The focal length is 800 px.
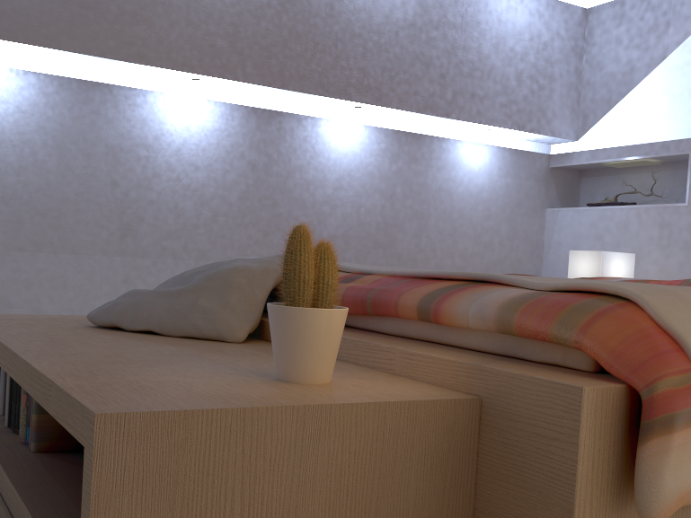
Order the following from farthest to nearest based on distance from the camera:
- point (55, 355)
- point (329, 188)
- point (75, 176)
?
point (329, 188), point (75, 176), point (55, 355)

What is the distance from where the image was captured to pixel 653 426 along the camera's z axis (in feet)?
3.80

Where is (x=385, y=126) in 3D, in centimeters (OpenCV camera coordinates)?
(23, -77, 465)

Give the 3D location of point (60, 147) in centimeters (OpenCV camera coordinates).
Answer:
(-133, -52, 368)

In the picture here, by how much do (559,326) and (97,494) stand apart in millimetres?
767

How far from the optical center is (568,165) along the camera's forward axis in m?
5.22

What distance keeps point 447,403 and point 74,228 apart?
113 inches

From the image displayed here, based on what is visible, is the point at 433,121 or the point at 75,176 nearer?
the point at 75,176

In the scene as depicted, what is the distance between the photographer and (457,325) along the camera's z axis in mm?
1535

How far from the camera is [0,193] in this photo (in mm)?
3548

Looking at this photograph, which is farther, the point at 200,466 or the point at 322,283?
the point at 322,283

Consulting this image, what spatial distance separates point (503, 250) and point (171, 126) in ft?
7.57

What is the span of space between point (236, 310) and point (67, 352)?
0.49 m

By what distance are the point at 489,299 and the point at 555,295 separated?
12 cm

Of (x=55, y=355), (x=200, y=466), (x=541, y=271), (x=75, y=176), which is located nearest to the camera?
(x=200, y=466)

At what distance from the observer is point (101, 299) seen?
3802 mm

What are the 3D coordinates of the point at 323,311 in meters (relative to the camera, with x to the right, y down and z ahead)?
(-0.04, 0.09, 1.33)

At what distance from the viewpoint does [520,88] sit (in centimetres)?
489

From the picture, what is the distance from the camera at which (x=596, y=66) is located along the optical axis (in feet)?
16.7

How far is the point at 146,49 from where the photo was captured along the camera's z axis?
3.67 meters

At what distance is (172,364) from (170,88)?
9.00 ft

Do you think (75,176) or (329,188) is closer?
(75,176)

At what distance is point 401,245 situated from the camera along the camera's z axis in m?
4.73
